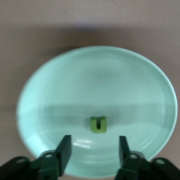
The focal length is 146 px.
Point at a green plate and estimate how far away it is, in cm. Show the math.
Pixel: (52, 86)
Opposite edges: (16, 112), (177, 112)
Apparent span = 177 - 16 = 161 px
Real span ≈ 19.3 cm
Distance = focal length × real span / apparent span = 146 × 19.3 / 161 = 17.5 cm
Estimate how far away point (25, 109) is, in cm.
16.9
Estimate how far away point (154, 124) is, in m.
0.205
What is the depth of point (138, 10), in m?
0.155
